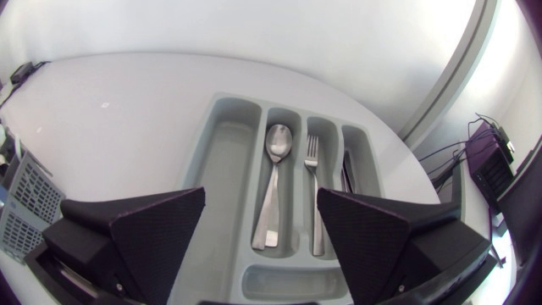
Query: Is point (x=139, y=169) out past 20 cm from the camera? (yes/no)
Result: yes
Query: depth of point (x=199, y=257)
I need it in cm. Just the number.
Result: 19.3
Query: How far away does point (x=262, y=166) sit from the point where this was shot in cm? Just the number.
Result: 29.4
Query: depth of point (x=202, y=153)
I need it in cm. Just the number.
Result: 27.3
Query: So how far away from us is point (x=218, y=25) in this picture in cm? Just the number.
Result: 45.9
